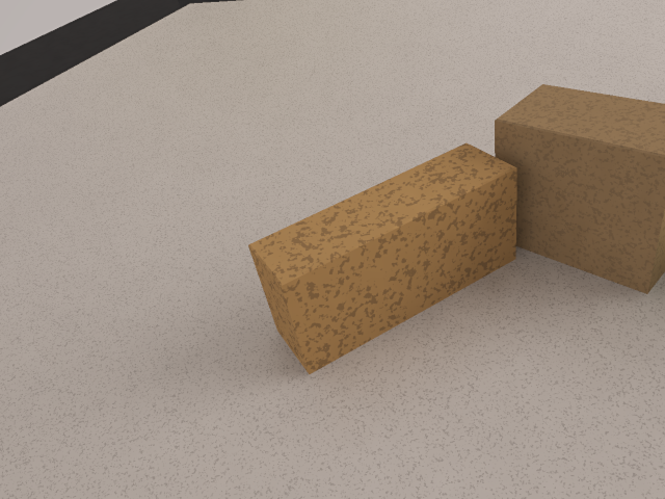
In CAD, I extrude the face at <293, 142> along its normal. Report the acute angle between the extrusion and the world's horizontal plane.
~90 degrees
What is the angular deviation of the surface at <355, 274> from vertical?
~0 degrees
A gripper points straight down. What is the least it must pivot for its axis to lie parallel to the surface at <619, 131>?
~90 degrees
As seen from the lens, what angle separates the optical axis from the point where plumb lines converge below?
~53 degrees
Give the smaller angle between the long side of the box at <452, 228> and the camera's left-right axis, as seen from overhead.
~29 degrees
